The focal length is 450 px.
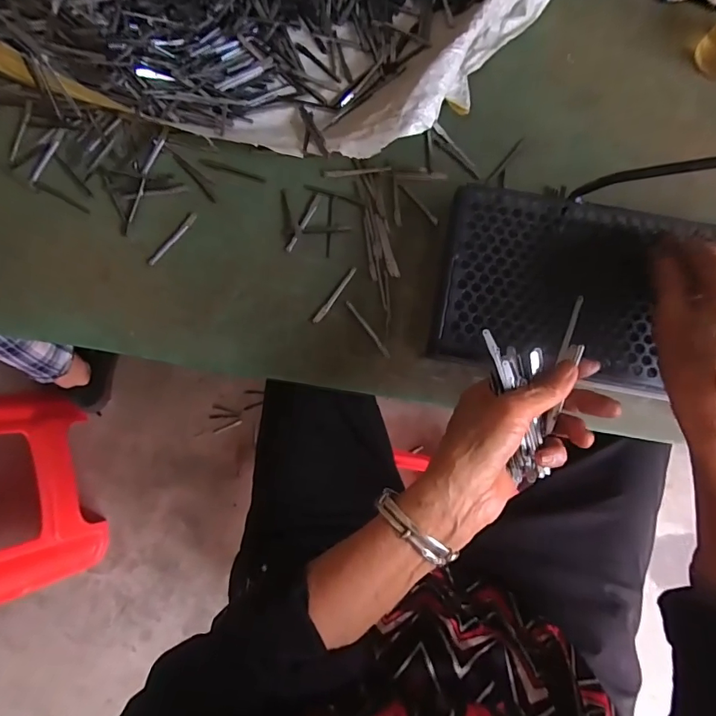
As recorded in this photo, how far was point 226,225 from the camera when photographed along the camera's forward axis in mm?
455

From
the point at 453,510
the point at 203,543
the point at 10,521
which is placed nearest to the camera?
the point at 453,510

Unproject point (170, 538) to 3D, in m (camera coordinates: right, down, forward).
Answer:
(-0.412, 0.396, 0.988)

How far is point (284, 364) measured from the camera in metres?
0.430

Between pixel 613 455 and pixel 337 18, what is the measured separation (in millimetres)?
563

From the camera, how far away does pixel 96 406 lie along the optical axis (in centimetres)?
101.1

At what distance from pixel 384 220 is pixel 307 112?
141 millimetres

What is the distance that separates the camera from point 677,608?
1.054 ft

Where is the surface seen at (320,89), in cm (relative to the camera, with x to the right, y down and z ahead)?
(-3.9, -28.1, 47.0)

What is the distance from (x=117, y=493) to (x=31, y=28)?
2.884 ft

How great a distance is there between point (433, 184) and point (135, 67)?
0.307 metres

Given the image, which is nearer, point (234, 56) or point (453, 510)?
point (453, 510)

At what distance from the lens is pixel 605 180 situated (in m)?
0.366

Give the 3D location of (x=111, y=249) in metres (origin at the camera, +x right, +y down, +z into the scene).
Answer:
(-0.249, -0.110, 0.454)

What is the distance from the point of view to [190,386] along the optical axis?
1.013m

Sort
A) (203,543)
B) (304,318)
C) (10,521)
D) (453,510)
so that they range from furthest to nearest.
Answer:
(10,521) > (203,543) > (304,318) > (453,510)

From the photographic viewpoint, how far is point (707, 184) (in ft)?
1.480

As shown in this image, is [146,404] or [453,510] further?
[146,404]

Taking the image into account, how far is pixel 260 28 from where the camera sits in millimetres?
468

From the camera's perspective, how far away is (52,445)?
88.3 cm

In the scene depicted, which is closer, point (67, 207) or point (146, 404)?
point (67, 207)

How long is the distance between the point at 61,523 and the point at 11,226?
64.0 cm

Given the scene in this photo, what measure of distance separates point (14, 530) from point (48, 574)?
319 millimetres
